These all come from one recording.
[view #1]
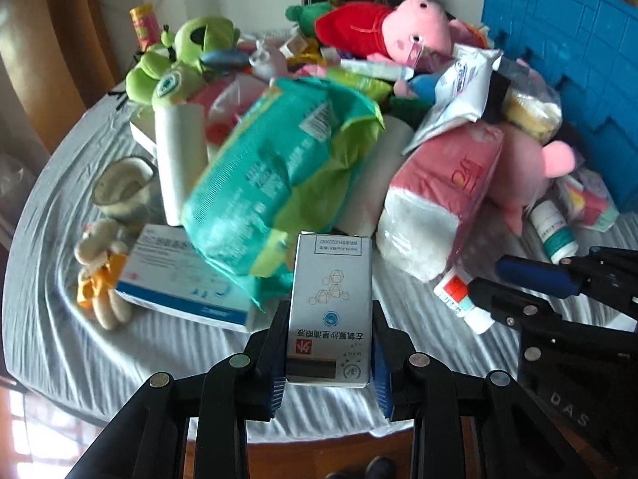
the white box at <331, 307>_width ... 3.2 centimetres
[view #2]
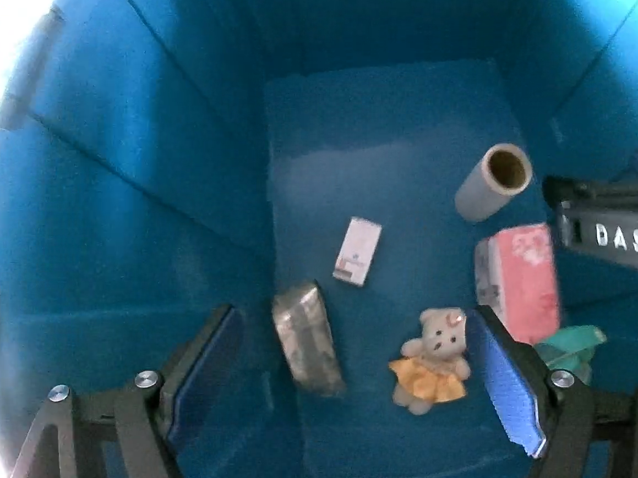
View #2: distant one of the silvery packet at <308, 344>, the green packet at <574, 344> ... the silvery packet
